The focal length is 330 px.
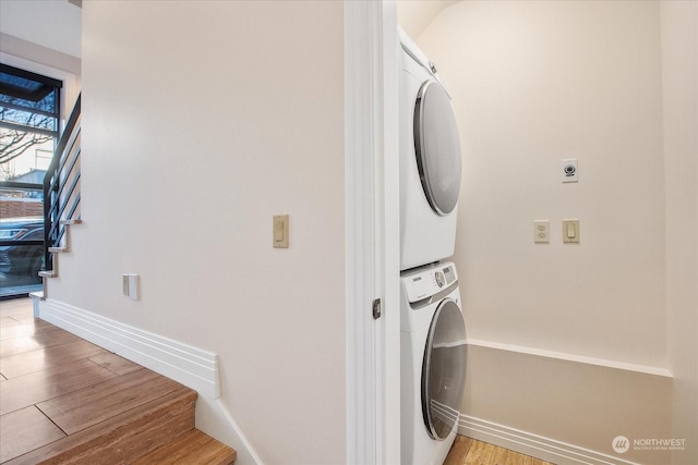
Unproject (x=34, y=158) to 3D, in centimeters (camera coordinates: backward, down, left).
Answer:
(-357, -81, 345)

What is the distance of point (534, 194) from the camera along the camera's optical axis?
1.63 m

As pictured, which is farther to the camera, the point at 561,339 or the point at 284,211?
the point at 561,339

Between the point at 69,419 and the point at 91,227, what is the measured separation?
116cm

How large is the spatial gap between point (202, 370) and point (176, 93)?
1132mm

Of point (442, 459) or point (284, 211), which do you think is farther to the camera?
point (442, 459)

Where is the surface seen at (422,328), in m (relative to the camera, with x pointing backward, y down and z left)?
(-1.10, 0.32, -0.25)

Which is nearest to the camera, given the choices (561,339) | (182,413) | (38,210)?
(182,413)

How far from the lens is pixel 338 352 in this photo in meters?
0.90

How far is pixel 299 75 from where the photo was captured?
0.98m

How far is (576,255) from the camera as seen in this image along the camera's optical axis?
1.55 metres

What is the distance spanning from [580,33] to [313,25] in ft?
4.53

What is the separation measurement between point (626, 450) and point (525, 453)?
16.1 inches

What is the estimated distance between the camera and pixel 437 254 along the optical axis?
138 cm

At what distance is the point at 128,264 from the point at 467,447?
1.92m

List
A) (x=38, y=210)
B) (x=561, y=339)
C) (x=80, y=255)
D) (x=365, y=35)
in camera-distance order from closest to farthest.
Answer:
(x=365, y=35) < (x=561, y=339) < (x=80, y=255) < (x=38, y=210)

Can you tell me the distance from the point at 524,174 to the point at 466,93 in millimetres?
552

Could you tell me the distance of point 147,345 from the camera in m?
1.49

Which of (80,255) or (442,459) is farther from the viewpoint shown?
(80,255)

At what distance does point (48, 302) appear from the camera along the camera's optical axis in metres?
2.30

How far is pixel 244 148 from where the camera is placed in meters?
1.12

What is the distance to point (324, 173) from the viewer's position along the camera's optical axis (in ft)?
3.03

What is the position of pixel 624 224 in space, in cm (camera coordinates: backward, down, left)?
(-146, -3, -123)
